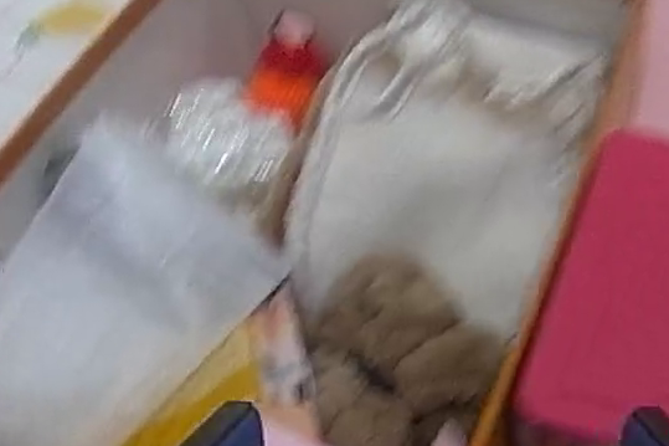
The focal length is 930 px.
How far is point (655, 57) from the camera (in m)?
0.521
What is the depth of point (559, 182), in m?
0.400
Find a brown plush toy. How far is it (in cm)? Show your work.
Pixel: (400, 367)
Opposite edges: (324, 305), (446, 421)
Size in the image = sqrt((446 - 324)**2 + (421 - 305)**2) = 168 px
Actual size ~ 6.5 cm
Distance = focal length * actual size / size in the image = 930 * 6.5 / 168 = 36.0 cm
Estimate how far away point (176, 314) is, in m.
0.330
